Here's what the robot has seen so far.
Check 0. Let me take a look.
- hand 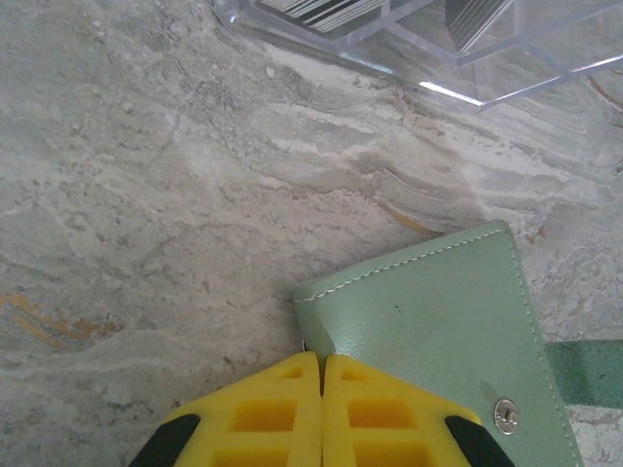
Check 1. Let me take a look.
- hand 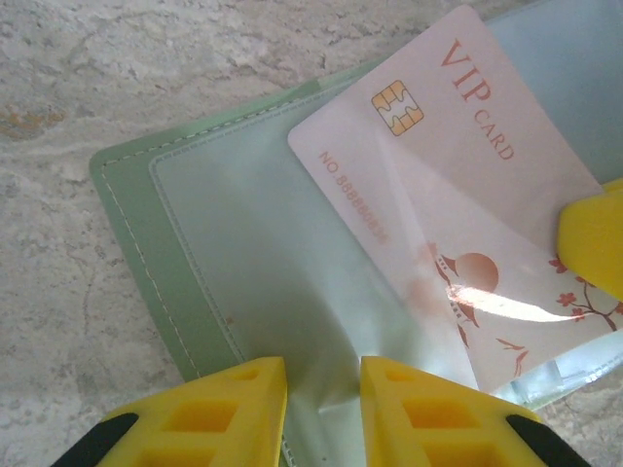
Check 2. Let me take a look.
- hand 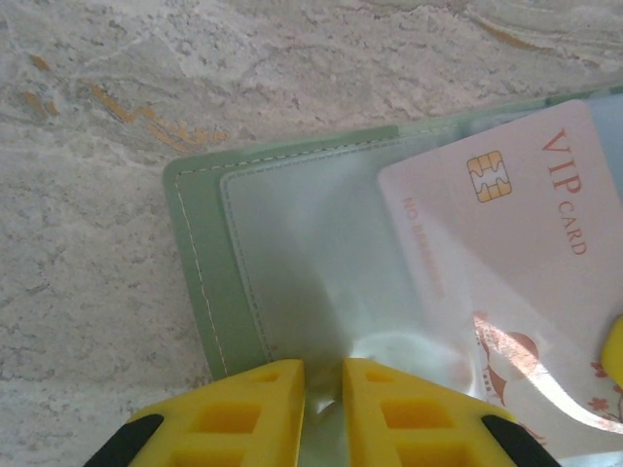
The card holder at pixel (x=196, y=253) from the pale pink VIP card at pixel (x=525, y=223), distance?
~8.1 cm

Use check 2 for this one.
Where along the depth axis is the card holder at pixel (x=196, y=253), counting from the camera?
~9.2 cm

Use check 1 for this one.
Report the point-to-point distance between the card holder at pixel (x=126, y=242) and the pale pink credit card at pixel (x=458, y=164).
~8.3 cm

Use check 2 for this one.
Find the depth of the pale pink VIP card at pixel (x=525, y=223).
~9.4 cm

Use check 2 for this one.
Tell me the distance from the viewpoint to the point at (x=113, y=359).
~9.0 cm

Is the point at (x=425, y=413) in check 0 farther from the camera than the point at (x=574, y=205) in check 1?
Nope

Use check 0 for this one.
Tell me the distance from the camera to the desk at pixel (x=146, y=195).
~8.6 cm

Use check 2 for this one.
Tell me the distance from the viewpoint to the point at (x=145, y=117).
~9.1 cm

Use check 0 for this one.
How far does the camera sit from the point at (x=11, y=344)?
~7.2 cm

